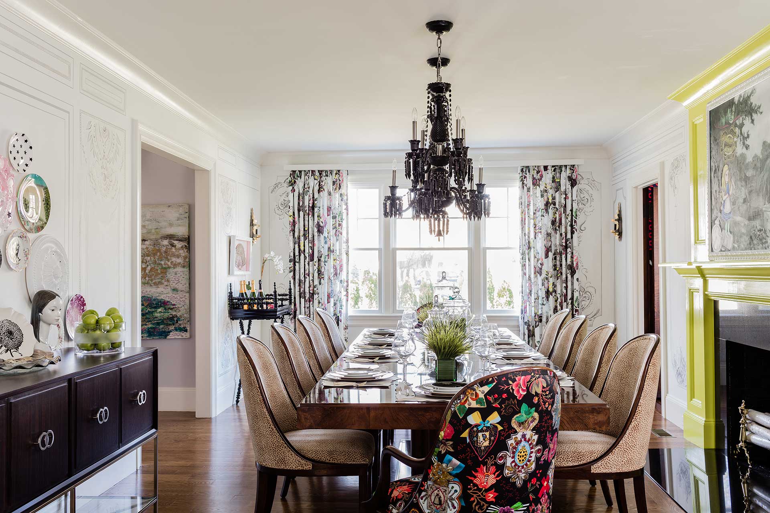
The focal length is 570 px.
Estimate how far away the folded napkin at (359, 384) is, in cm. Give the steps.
Edge pixels: (321, 382), (396, 379)
Real size ≈ 35.0 cm
Apparent size = √((396 − 321)² + (382 − 379)²) = 75 px
Distance from the camera = focal length × real size / apparent size = 570 × 35.0 / 75 = 266.0 cm
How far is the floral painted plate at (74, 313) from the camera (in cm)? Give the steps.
Edge pixels: (83, 296), (68, 336)
Real size ≈ 22.9 cm
Apparent size = √((83 − 68)² + (336 − 296)²) = 43 px
Distance from the camera = focal length × real size / apparent size = 570 × 22.9 / 43 = 303.6 cm
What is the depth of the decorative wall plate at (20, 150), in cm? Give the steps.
Edge pixels: (20, 132), (20, 172)
Real size ≈ 19.2 cm
Apparent size = 172 − 132 = 40 px
Distance from the camera = focal length × real size / apparent size = 570 × 19.2 / 40 = 273.6 cm
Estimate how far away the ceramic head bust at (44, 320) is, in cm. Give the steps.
Edge pixels: (50, 290), (51, 350)
Real size ≈ 29.4 cm
Apparent size = √((51 − 50)² + (350 − 290)²) = 60 px
Distance from the camera = focal length × real size / apparent size = 570 × 29.4 / 60 = 279.3 cm
